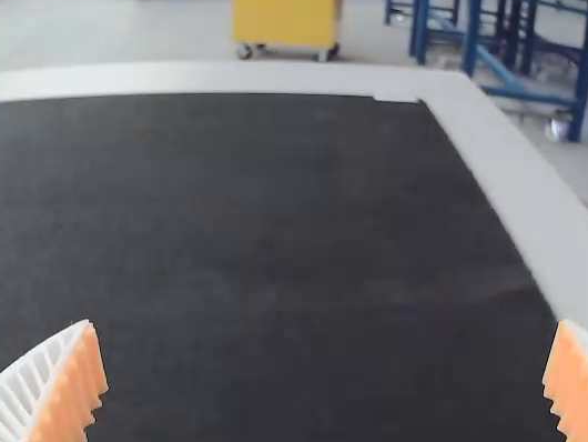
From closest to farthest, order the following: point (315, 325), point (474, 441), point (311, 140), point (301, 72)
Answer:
point (474, 441), point (315, 325), point (311, 140), point (301, 72)

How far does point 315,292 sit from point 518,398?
17.3cm

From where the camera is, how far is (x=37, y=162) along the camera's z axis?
651mm

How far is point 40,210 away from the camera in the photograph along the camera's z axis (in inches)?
21.72

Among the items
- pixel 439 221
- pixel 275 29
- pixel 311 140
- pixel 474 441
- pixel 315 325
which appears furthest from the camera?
pixel 275 29

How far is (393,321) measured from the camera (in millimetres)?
428

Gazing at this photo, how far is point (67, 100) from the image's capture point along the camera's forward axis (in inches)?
33.81

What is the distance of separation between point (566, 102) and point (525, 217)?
308.1 cm

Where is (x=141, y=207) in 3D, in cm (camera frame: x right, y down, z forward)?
(-14.4, -1.4, 56.2)

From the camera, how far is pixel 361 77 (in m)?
1.015

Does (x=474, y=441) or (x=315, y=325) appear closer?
(x=474, y=441)

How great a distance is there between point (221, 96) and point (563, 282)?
56.4 centimetres

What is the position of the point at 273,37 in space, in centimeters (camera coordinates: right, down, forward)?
(-13.1, -111.2, 354.8)

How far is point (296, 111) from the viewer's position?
2.680ft

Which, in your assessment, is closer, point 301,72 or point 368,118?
point 368,118

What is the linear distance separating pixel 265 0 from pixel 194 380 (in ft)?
11.114

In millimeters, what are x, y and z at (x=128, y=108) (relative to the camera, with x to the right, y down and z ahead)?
(-235, -160, 822)

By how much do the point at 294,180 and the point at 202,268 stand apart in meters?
0.180

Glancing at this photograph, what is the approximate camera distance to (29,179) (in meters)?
0.611

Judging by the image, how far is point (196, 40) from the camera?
392.8 centimetres

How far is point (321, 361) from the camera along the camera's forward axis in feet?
1.277

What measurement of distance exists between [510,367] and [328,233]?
0.208 m

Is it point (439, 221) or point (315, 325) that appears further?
point (439, 221)
